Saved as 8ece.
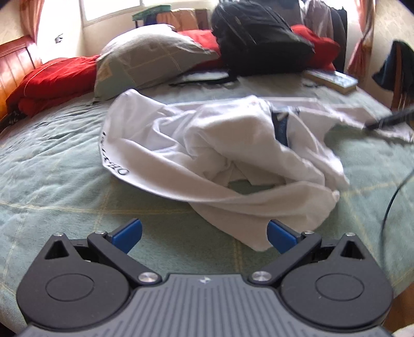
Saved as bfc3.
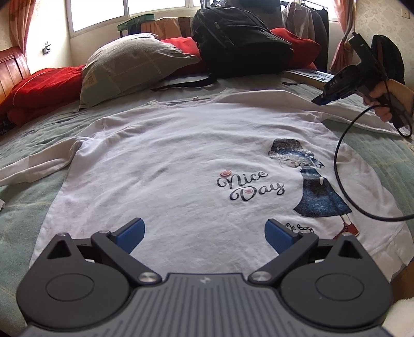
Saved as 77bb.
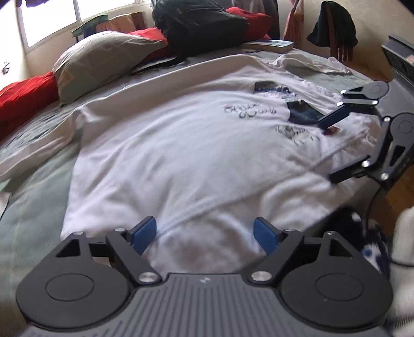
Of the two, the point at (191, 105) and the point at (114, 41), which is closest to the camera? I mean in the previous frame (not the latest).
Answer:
the point at (191, 105)
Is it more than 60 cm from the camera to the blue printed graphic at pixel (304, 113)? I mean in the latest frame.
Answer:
no
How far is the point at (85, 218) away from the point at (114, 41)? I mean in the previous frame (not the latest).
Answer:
98.0 cm
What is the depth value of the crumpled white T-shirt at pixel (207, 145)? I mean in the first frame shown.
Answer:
21.3 cm
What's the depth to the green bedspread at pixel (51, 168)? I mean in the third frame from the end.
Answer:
28.6 cm
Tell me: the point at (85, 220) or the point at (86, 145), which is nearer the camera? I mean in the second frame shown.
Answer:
the point at (85, 220)
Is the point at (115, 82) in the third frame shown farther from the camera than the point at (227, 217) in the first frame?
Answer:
yes
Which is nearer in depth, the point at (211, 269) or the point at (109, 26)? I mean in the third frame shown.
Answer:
the point at (211, 269)
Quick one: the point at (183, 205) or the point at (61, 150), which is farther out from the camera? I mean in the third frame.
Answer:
the point at (61, 150)
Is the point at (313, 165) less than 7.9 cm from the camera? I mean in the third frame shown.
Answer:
no
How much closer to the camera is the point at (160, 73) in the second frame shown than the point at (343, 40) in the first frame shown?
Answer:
59.9 cm
